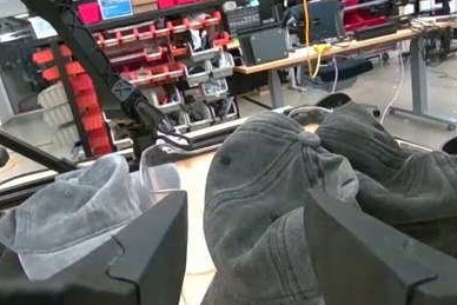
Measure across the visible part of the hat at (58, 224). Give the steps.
Physical span ≈ 15.5 cm
Edges: (19, 255), (128, 173)
Span in the image = √((128 − 19)² + (255 − 173)²) = 136 px
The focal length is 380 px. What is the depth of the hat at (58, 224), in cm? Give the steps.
Depth = focal length × physical span ÷ span in the image = 380 × 15.5 ÷ 136 = 43.3 cm
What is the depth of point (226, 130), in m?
0.86
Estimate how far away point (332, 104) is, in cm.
81.9
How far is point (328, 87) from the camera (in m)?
3.16
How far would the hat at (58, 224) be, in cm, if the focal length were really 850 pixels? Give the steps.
Depth = focal length × physical span ÷ span in the image = 850 × 15.5 ÷ 136 = 96.9 cm
